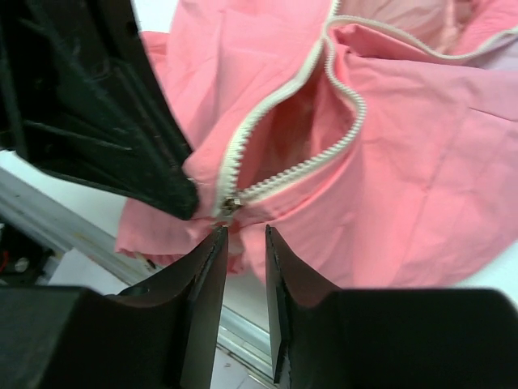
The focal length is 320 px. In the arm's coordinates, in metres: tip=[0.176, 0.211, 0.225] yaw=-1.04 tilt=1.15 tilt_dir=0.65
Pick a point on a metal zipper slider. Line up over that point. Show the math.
Metal zipper slider: at (229, 203)
Going straight down, the gripper lands at: (252, 237)
Error right in the image ~ -0.005 m
Error up in the image ~ 0.012 m
Image right, in the arm's axes = (cos(yaw), sin(yaw)) = (cos(-1.04), sin(-1.04)) = (0.506, -0.862)
Image up, in the arm's axes = (-sin(yaw), cos(yaw)) = (0.862, 0.506)
Move = error right * image right + error up * image up = -0.005 * (0.506, -0.862) + 0.012 * (0.862, 0.506) = (0.008, 0.010) m
Target = tip + move = (0.176, 0.211) + (0.008, 0.010) = (0.184, 0.221) m
Distance to move = sqrt(0.008**2 + 0.010**2) = 0.013 m
Lined up before moving (within 0.02 m)? 0.013 < 0.02, so yes
